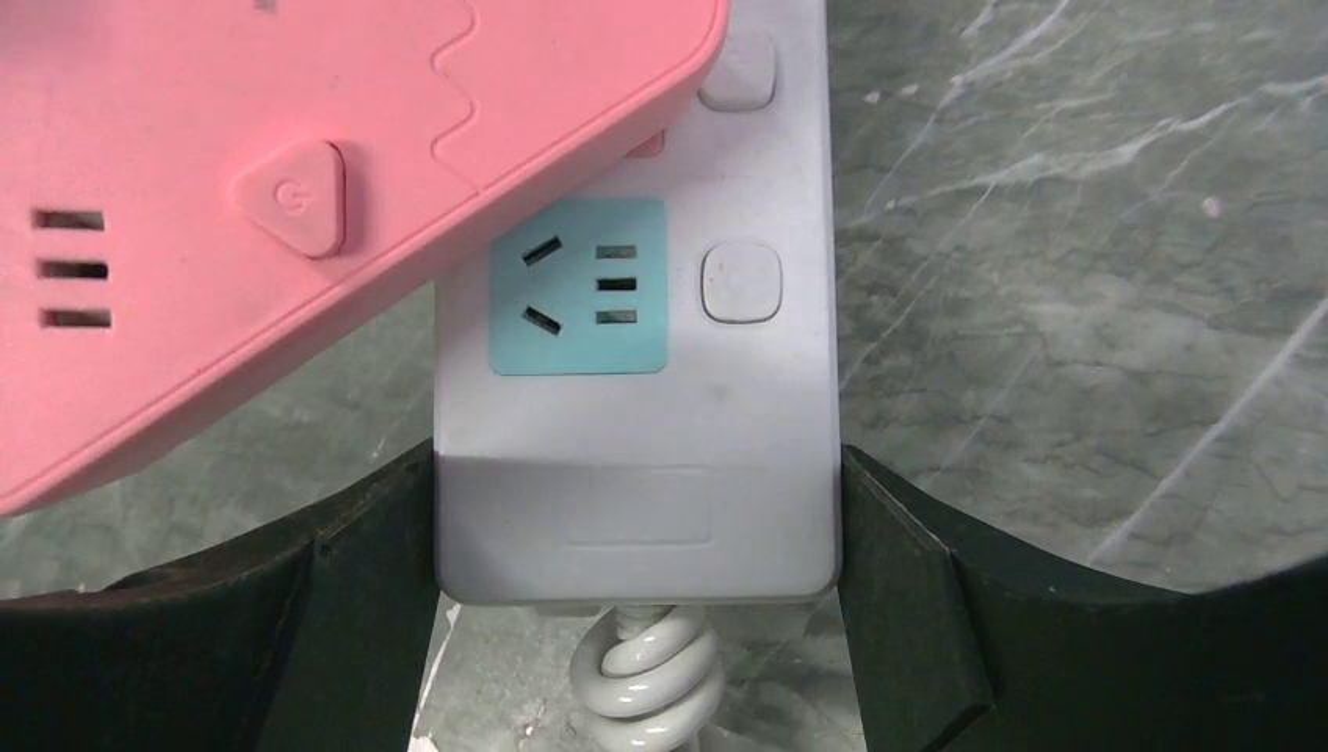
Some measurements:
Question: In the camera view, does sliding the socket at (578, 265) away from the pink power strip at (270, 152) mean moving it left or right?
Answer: right

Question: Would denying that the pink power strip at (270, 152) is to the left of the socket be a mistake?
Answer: yes

